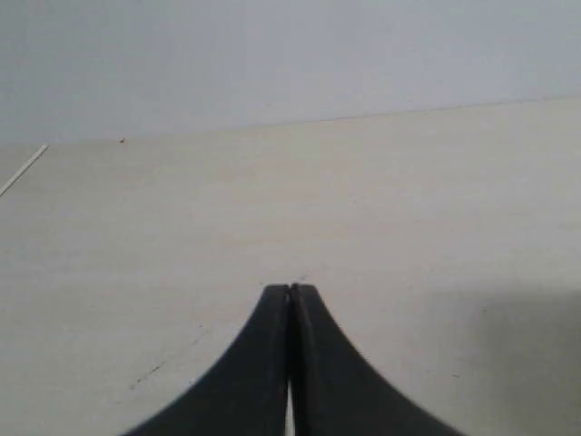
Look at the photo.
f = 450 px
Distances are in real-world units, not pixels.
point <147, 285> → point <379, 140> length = 36 cm.
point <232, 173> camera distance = 58 cm.
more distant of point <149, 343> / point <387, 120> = Point <387, 120>.
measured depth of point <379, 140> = 61 cm.
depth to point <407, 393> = 30 cm.
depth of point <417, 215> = 46 cm.
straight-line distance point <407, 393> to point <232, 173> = 36 cm.
